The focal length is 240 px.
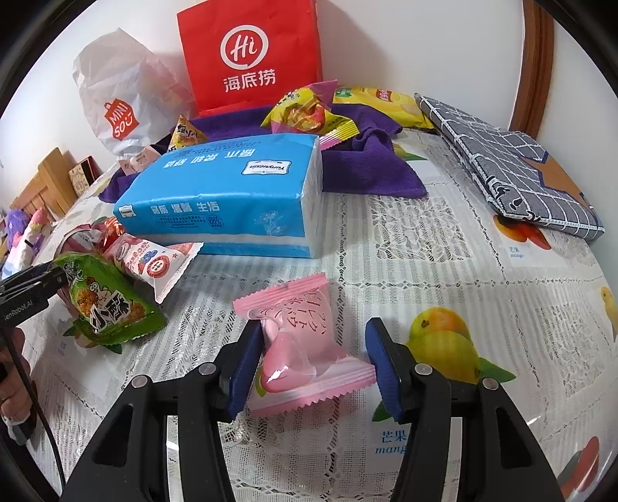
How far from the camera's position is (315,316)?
10.8cm

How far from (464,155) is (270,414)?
30.1 cm

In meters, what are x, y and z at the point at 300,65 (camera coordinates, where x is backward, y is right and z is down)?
(-0.266, -0.021, -0.298)

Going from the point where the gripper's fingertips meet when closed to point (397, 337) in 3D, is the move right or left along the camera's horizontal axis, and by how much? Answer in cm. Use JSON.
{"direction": "right", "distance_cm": 4.4}

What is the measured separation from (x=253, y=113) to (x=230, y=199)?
0.303m

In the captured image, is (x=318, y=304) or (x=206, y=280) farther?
(x=206, y=280)

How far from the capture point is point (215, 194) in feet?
0.393

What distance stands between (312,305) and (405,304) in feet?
0.189

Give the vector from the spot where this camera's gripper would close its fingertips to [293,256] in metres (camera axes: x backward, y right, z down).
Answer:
(-0.026, -0.015, -0.041)

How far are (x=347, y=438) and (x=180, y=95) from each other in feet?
1.785

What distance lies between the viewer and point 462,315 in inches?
4.81

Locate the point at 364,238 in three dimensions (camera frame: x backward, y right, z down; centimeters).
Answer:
(-16.7, 3.5, -1.7)

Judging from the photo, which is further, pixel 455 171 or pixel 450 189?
pixel 455 171

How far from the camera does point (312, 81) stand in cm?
28.8

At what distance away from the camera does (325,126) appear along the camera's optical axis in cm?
20.4

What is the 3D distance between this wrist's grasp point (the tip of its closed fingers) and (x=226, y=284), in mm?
65

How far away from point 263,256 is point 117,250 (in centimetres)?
10.8

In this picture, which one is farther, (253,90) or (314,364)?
(253,90)

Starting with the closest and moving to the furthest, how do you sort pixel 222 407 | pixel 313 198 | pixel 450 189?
pixel 222 407 < pixel 313 198 < pixel 450 189

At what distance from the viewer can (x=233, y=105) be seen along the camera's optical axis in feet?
1.076

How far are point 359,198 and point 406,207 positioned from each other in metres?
0.041

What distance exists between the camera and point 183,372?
0.352 ft

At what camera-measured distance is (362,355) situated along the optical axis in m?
0.115

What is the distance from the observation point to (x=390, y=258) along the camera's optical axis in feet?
0.504

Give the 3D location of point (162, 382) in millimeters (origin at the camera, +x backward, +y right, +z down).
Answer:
(-67, -56, 44)

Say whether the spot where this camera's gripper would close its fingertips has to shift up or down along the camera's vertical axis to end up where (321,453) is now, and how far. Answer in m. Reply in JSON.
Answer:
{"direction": "down", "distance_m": 0.047}

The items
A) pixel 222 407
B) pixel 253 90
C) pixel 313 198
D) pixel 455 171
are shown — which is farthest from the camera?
pixel 253 90
